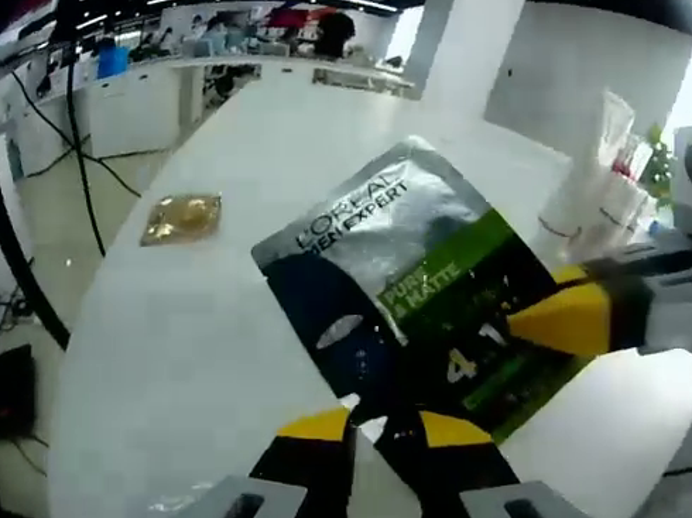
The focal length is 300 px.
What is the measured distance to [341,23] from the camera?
3110 mm

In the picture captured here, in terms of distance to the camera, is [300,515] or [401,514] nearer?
[300,515]

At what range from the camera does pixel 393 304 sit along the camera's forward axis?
0.441 ft

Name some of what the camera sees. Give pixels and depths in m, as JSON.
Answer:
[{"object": "small gold packet", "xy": [182, 215], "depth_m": 0.215}, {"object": "sachet stand white tubes", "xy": [599, 196], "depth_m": 0.193}]

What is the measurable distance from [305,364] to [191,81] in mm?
3177

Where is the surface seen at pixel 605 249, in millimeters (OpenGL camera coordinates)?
(230, 13, -194)

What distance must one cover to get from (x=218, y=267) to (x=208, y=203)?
8.2 centimetres

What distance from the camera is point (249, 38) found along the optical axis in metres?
3.04

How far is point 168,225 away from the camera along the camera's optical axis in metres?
0.20

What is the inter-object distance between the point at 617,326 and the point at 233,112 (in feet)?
1.94

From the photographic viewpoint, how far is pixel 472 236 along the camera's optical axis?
134mm

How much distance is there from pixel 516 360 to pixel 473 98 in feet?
9.77

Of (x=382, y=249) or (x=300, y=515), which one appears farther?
(x=382, y=249)

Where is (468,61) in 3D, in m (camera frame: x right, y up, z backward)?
(1.026, 1.828, -2.116)

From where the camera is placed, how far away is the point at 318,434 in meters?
0.08

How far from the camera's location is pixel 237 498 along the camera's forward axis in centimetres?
4.7

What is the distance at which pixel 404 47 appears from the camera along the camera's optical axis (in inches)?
150.42
